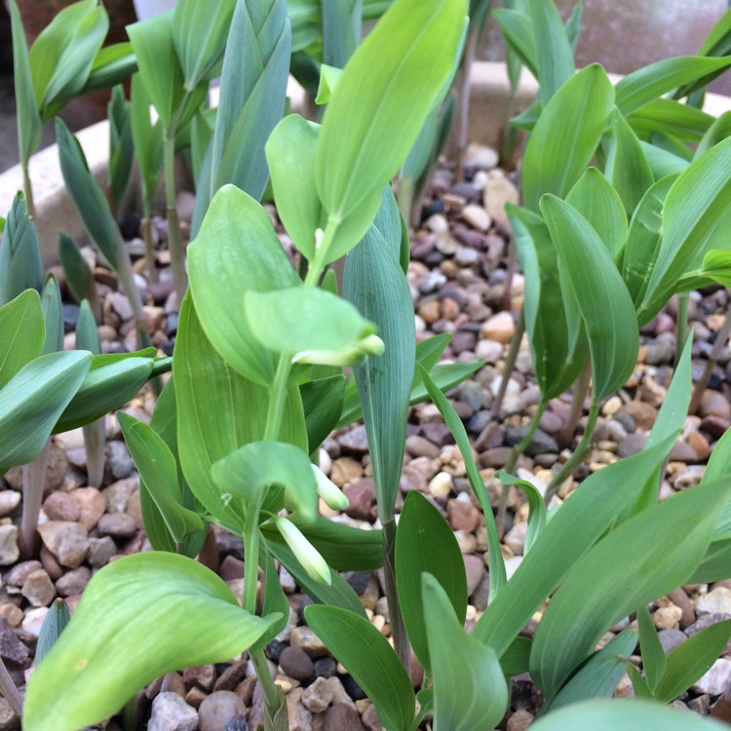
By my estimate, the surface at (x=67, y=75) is 47.3 cm from the camera.
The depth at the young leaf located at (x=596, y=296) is 36.2 cm.
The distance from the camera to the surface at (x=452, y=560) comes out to 34.9 cm.
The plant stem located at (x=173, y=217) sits 48.1 cm from the camera.
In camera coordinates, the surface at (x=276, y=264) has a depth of 29.6 cm.
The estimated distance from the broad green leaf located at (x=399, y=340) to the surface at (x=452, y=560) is 6.1 cm.
